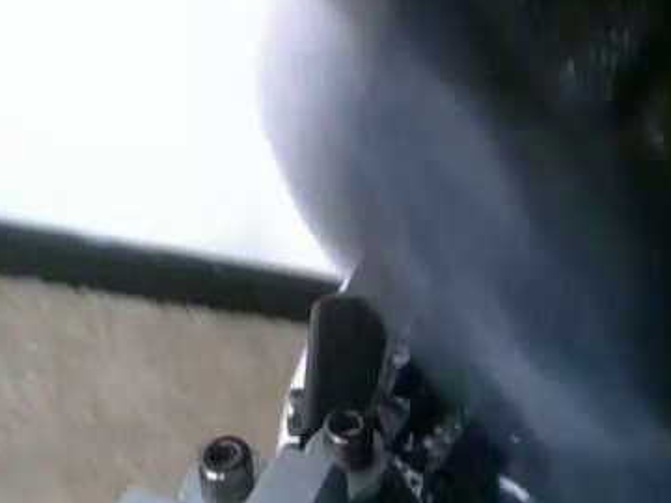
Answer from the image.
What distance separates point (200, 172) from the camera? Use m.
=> Around 0.485 m.
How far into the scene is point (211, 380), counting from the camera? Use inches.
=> It's about 21.3 in away.
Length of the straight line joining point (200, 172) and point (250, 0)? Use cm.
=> 12.5 cm or so.
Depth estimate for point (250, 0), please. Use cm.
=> Maybe 40.1 cm.
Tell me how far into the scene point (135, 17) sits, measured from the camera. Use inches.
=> Roughly 15.8 in.
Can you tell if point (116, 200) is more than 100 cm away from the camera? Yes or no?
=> No.
